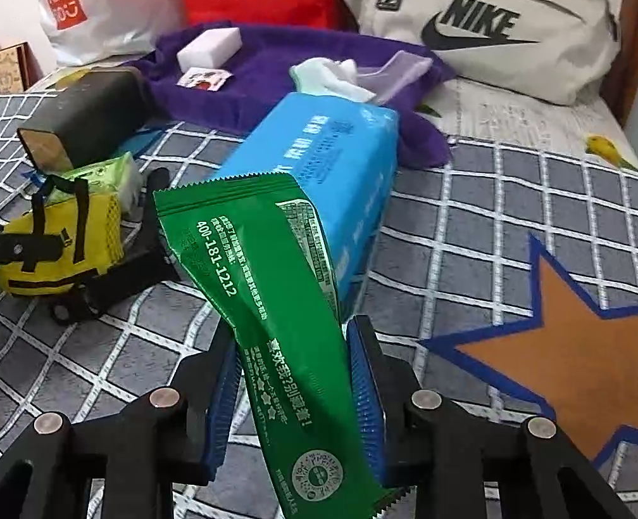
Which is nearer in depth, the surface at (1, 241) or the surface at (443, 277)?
surface at (1, 241)
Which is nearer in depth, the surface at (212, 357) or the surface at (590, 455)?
surface at (212, 357)
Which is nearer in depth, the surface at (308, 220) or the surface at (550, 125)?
surface at (308, 220)
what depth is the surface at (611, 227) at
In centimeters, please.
25.1
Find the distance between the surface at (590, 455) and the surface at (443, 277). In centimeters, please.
14.4
